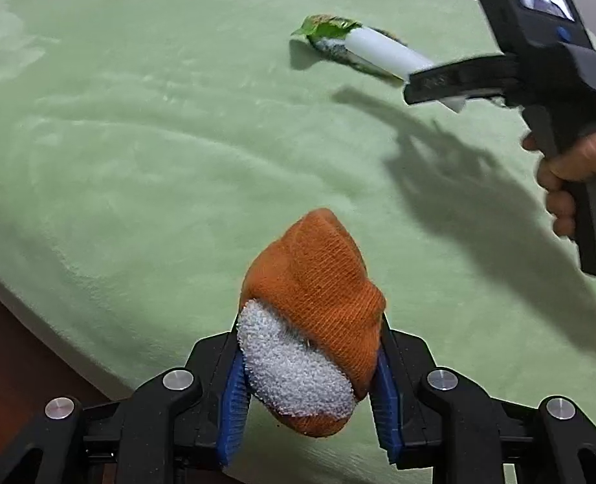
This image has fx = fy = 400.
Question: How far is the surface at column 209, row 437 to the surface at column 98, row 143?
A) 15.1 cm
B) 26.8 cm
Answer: B)

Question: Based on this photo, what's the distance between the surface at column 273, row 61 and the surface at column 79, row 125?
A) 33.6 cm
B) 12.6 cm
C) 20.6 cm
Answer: C)

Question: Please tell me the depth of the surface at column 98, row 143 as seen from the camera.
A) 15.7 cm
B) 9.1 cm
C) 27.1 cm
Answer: C)

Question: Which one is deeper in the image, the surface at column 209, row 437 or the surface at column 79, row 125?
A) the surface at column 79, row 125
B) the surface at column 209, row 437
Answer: A)

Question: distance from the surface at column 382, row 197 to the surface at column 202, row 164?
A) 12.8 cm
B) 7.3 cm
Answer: A)

